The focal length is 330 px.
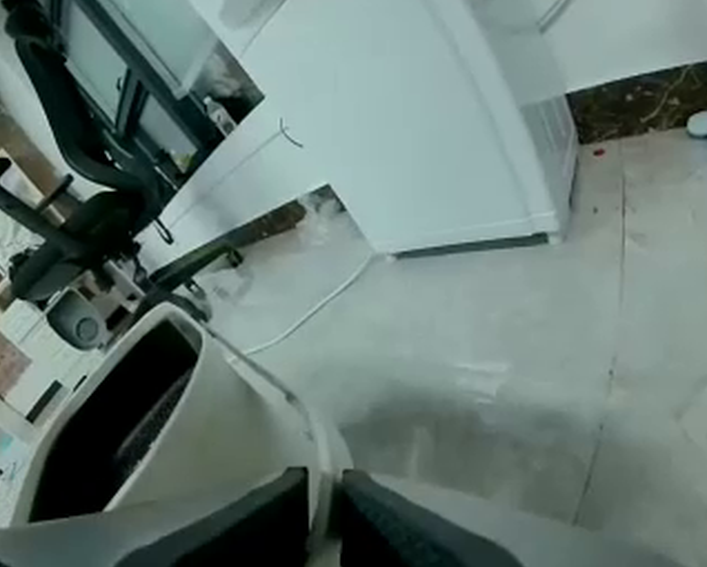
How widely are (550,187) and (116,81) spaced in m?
2.30

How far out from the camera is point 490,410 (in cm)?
28.0

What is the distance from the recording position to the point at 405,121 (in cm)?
36.7

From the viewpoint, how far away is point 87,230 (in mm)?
820

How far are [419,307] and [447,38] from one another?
0.31 m

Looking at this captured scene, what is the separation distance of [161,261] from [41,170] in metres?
1.50

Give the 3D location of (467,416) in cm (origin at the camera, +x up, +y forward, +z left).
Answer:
(-12.0, 28.6, -10.6)

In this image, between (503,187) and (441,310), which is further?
(441,310)

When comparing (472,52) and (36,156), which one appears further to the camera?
(36,156)

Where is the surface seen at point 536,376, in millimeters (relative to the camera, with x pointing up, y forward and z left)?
(-81, 276, -165)

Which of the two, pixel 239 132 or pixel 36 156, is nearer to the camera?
pixel 239 132

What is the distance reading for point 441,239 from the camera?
0.47 meters

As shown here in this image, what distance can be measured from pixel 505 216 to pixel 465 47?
0.640 feet

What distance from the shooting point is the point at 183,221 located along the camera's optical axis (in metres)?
1.68

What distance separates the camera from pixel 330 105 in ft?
1.32

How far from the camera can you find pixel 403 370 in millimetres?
379

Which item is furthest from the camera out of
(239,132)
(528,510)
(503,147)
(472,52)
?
(239,132)

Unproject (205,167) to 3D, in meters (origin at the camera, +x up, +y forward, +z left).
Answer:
(0.455, 1.198, 0.564)

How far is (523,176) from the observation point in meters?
0.34

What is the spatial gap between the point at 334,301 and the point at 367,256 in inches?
4.61

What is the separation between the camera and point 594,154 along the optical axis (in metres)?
0.47

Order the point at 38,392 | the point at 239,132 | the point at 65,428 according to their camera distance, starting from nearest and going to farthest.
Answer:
the point at 65,428 → the point at 239,132 → the point at 38,392

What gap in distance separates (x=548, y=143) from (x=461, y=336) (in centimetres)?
24.7
